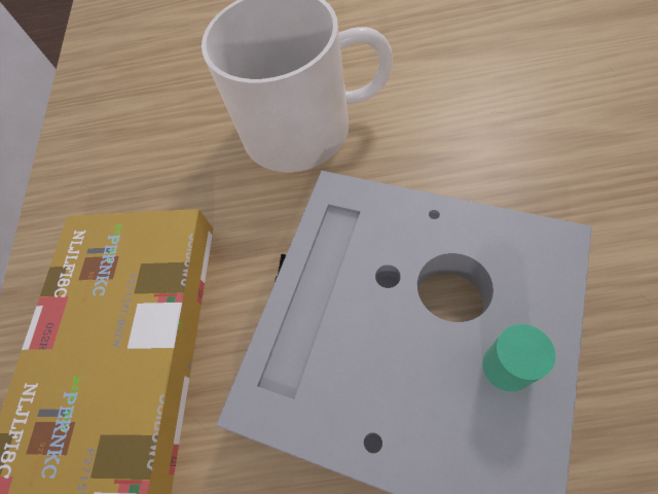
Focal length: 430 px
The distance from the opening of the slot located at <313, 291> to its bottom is 4 millimetres.
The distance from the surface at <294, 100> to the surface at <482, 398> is 207 millimetres.
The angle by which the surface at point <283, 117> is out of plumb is 0 deg.
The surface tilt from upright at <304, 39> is 0 deg.
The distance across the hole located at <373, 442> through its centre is 10 millimetres.
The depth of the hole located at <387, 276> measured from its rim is 18 millimetres.
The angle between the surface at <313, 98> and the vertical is 0 deg.
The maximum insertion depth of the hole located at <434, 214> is 5 millimetres.
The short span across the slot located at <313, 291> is 22 millimetres.
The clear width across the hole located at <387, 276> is 15 millimetres.
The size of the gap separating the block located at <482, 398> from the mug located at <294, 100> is 28 millimetres.
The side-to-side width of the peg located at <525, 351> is 25 millimetres.
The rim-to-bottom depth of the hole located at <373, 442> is 12 millimetres.
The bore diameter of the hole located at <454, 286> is 43 millimetres.
